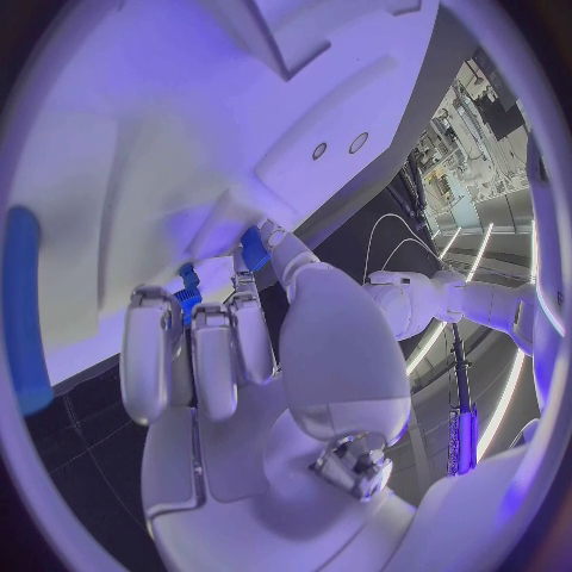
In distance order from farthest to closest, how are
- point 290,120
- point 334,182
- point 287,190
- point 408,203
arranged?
point 408,203
point 334,182
point 287,190
point 290,120

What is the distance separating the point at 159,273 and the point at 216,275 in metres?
0.09

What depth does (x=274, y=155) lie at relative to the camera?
83mm

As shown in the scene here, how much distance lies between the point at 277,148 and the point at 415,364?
112.51 inches

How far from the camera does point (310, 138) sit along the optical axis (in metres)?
0.08

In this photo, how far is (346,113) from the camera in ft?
0.25

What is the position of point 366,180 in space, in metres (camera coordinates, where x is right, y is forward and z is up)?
(0.162, 0.254, 0.160)

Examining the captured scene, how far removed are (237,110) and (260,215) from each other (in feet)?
0.27

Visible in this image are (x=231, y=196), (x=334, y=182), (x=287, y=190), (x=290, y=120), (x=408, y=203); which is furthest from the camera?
(x=408, y=203)

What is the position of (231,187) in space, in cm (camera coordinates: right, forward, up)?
(-3.0, 8.9, 4.8)

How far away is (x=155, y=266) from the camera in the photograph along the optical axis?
92mm

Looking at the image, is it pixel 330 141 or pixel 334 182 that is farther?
pixel 334 182

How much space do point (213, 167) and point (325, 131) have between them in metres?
0.07

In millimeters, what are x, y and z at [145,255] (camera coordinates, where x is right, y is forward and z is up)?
(-83, 77, 15)

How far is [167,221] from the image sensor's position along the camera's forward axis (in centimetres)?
7.3

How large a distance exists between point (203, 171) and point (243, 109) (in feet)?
0.10

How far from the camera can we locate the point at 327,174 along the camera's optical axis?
0.448 feet

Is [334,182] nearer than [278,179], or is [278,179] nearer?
[278,179]

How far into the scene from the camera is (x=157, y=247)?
8.1 centimetres

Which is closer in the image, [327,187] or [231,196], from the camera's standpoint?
[231,196]

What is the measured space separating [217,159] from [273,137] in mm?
33

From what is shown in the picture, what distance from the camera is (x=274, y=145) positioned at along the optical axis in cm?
8.0

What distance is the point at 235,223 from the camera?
4.56 inches
